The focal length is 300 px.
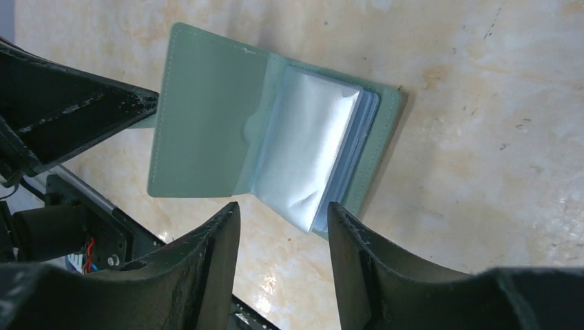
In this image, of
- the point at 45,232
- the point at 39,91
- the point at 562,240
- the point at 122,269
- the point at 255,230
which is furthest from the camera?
the point at 45,232

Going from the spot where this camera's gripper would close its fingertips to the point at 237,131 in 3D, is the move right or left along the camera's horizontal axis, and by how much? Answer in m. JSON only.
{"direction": "left", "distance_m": 0.032}

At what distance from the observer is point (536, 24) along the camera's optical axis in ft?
0.449

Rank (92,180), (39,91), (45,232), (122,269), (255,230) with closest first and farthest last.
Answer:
(122,269), (39,91), (255,230), (45,232), (92,180)

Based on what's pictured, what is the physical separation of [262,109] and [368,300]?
0.496 feet

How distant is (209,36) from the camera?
0.164m

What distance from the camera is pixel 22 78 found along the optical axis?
0.159 meters

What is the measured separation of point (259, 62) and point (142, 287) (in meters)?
0.164

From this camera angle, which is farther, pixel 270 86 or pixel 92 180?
pixel 92 180

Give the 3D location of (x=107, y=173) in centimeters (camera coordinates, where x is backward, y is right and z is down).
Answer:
(-34.8, -21.8, 0.8)

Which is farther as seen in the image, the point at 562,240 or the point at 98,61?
the point at 98,61

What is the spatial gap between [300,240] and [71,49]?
0.369 meters

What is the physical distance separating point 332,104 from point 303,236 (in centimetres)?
9.7

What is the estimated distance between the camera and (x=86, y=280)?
0.130 feet

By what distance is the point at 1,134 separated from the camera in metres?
0.152

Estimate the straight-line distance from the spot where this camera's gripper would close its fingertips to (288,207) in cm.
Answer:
5.1

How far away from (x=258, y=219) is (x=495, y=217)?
0.513 feet

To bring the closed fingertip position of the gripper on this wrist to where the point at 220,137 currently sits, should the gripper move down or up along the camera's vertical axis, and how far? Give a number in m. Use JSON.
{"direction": "up", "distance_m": 0.040}

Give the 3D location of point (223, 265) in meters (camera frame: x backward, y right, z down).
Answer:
(-0.104, -0.024, 0.034)

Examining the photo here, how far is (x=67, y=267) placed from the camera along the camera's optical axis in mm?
407

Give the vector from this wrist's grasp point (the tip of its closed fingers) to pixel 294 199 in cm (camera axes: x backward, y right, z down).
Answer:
(-4.7, 0.5, 0.1)

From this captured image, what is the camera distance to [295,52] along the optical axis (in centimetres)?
20.3

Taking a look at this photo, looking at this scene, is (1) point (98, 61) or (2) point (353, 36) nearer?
(2) point (353, 36)

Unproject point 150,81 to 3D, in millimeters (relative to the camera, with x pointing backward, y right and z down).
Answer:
(-288, -138, -83)

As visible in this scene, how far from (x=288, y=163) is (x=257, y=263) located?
95mm

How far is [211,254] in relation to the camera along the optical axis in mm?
89

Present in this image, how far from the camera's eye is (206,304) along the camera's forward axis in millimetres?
85
